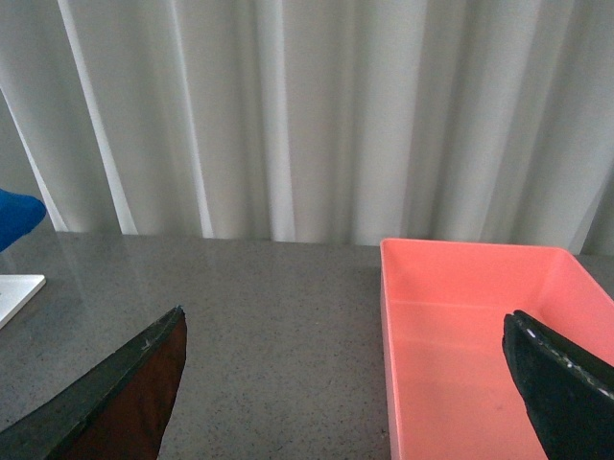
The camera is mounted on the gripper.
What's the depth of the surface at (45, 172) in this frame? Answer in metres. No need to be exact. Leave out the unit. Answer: 0.70
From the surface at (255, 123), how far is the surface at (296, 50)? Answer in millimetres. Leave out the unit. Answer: 146
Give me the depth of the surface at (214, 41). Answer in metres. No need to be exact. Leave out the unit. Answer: 0.57
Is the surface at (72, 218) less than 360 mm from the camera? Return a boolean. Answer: False
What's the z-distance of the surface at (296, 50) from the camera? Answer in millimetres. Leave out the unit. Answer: 547
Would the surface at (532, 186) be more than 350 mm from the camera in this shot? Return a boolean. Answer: True
